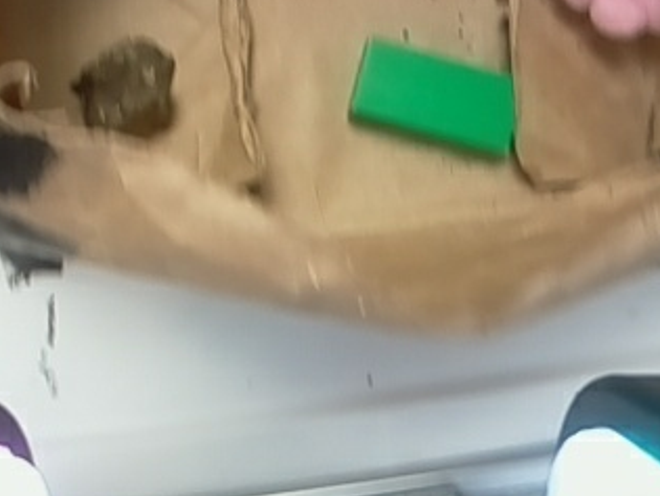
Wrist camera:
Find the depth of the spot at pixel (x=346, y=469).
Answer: 10.9 in
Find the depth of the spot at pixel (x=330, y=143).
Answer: 10.7 in
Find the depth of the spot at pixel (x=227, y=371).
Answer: 10.8 in
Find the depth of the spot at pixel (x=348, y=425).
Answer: 10.9 in
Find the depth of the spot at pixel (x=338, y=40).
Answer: 10.8 in
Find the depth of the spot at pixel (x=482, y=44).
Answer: 11.1 in
